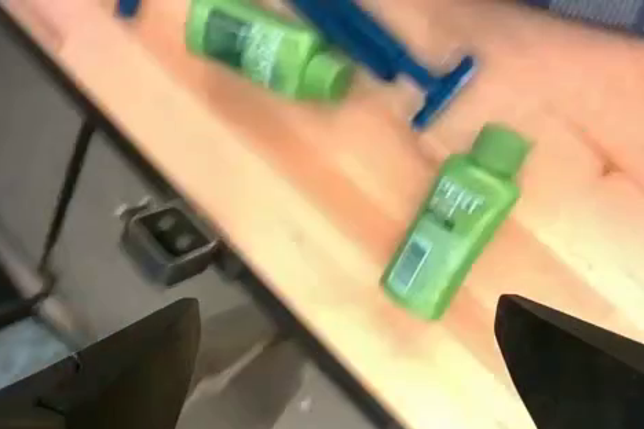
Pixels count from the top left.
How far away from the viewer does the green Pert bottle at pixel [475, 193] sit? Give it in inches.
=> It's about 7.9 in away.
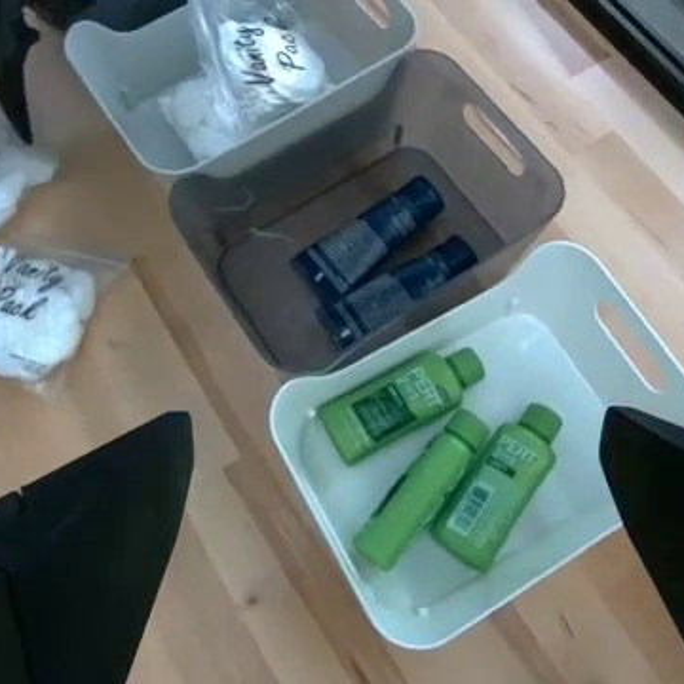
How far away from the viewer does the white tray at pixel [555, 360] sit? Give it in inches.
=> It's about 15.5 in away.
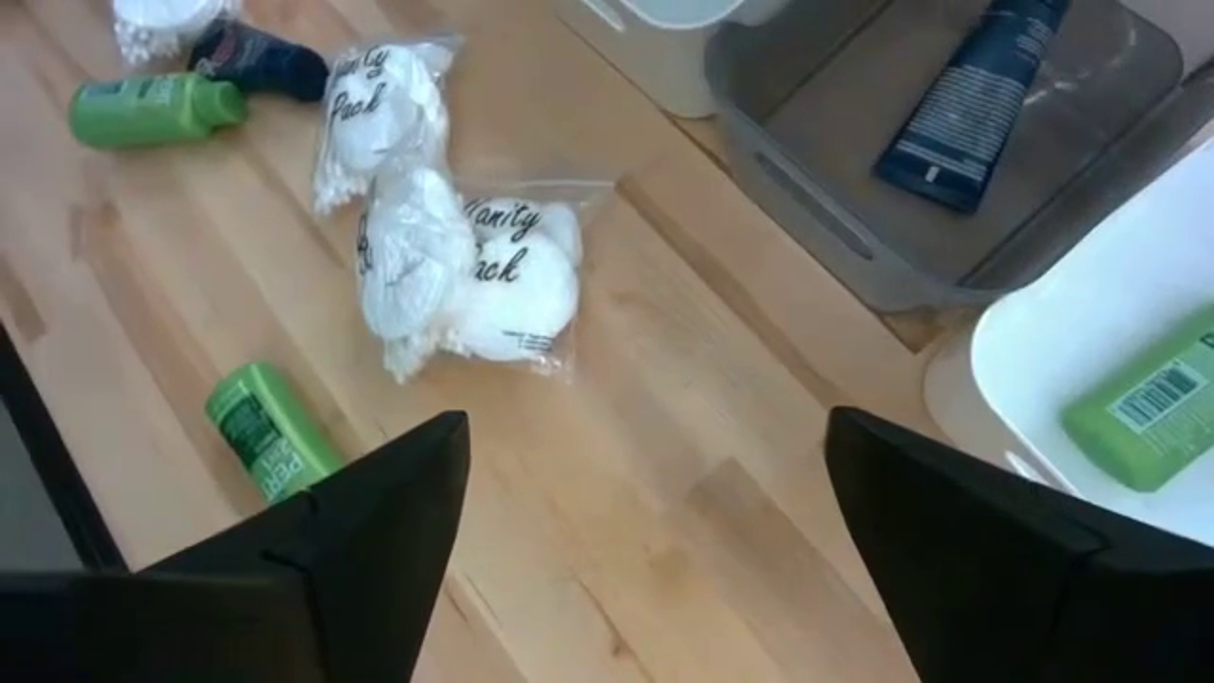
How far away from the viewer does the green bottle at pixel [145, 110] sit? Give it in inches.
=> It's about 13.5 in away.
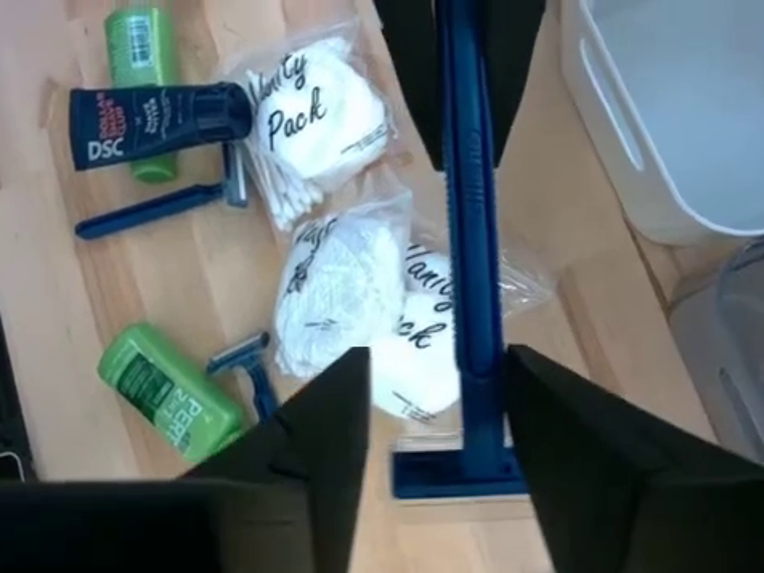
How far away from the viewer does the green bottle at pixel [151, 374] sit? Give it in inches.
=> It's about 10.7 in away.
